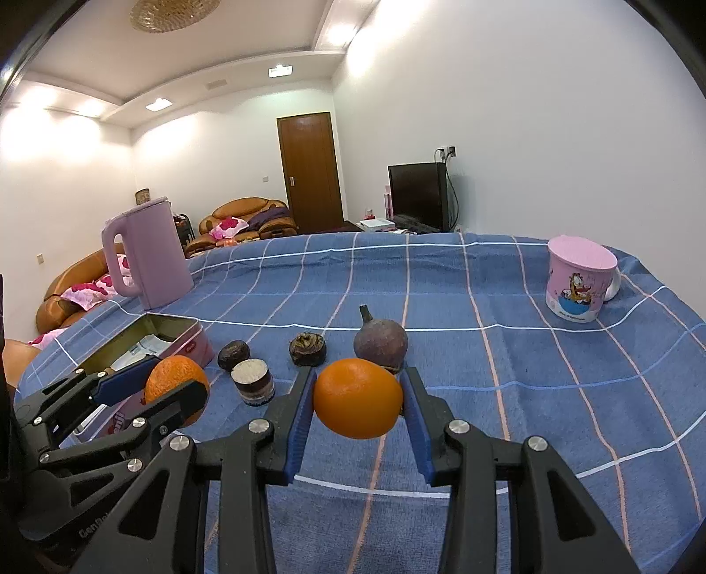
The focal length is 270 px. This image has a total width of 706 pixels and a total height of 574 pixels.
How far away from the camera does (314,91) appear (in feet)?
11.295

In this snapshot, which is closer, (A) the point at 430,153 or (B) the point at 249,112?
(A) the point at 430,153

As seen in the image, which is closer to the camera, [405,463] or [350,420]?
[350,420]

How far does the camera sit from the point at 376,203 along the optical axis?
3.027 metres

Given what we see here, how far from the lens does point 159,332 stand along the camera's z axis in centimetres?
32.8

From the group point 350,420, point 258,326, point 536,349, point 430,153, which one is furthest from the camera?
point 430,153

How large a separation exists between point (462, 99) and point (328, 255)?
4.741ft

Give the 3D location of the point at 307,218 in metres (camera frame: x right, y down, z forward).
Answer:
(-0.814, -1.432, 4.361)

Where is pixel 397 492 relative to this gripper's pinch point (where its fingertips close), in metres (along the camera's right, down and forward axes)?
(0.024, 0.079, 0.007)

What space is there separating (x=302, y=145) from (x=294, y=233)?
69.65 inches

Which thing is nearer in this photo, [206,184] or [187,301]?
[187,301]

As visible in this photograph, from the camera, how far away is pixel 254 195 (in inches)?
153.44

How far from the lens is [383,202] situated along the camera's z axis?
281.8 cm

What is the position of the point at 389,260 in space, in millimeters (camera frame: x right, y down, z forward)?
(52, -68, 416)

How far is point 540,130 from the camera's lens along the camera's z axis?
30.20 inches

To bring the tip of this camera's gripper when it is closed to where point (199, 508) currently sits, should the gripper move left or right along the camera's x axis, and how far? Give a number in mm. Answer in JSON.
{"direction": "left", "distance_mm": 45}

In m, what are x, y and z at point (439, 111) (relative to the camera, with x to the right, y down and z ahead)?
(0.543, -1.254, 1.385)

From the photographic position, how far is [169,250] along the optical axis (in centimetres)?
45.4

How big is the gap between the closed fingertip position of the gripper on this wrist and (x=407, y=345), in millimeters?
114

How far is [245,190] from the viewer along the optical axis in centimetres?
381.9

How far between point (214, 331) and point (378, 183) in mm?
2827

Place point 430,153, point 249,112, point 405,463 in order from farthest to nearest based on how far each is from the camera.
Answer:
point 249,112, point 430,153, point 405,463

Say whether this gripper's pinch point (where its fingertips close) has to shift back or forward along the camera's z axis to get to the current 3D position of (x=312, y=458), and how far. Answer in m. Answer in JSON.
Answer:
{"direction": "forward", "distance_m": 0.037}

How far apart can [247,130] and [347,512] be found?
4727 mm

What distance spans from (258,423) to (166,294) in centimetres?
52.8

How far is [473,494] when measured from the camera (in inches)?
1.89

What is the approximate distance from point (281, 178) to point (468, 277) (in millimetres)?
4309
